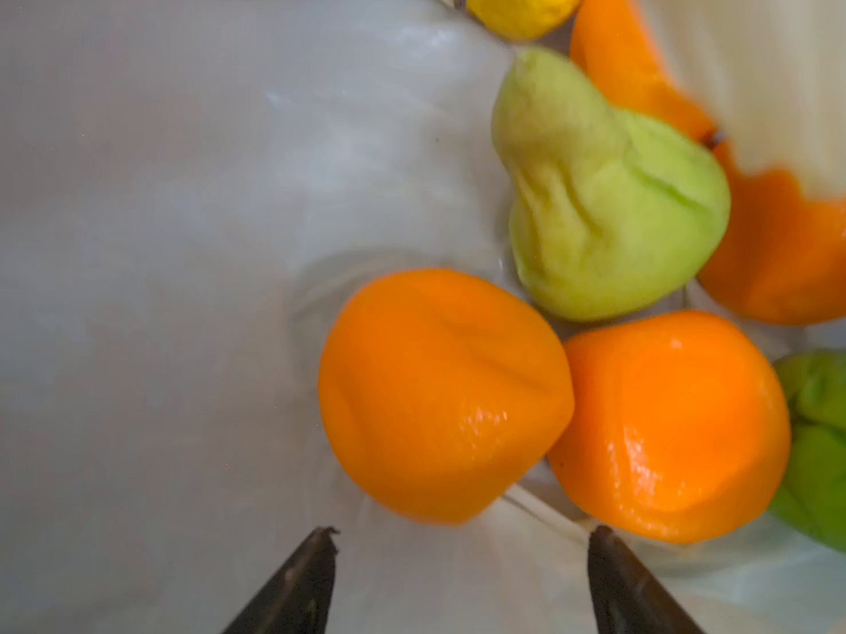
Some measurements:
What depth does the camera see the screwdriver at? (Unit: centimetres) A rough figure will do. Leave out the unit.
Not in the image.

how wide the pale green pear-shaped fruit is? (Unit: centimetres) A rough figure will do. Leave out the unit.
8

